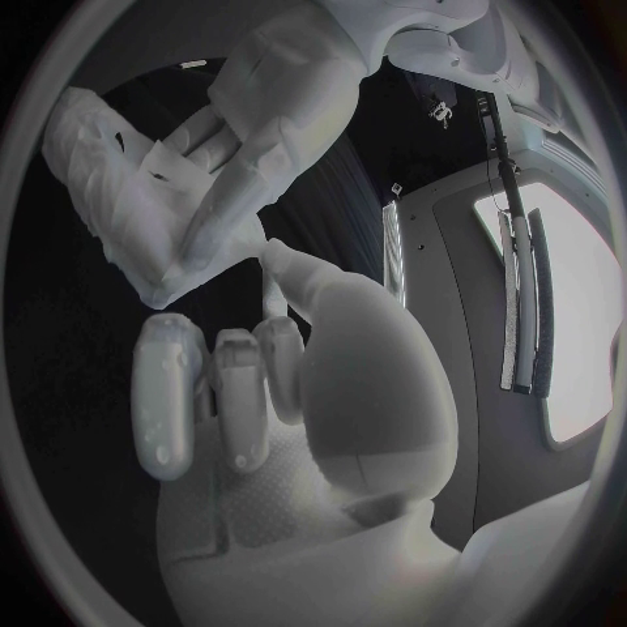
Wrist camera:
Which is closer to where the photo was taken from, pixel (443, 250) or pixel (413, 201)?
Pixel (443, 250) is closer to the camera.

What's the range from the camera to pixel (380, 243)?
Roughly 2.04m.

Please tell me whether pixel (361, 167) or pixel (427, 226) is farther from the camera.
Pixel (361, 167), by depth.

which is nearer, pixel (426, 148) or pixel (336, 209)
Pixel (336, 209) is nearer.

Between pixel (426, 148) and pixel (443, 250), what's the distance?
It comes to 1.34m.

